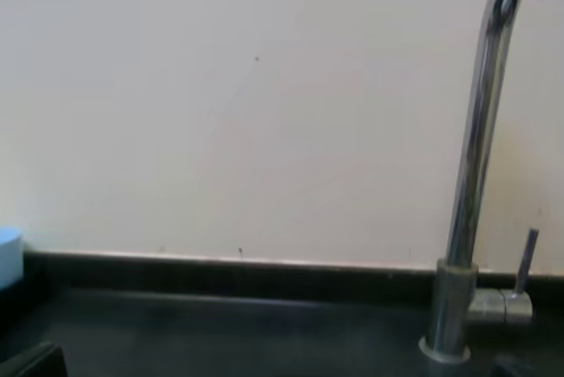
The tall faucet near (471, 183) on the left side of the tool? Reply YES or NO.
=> NO.
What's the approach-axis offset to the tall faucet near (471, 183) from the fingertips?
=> Still 0.298 m.
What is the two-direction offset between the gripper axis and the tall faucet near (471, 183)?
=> Move 0.173 m to the right and 0.079 m down.
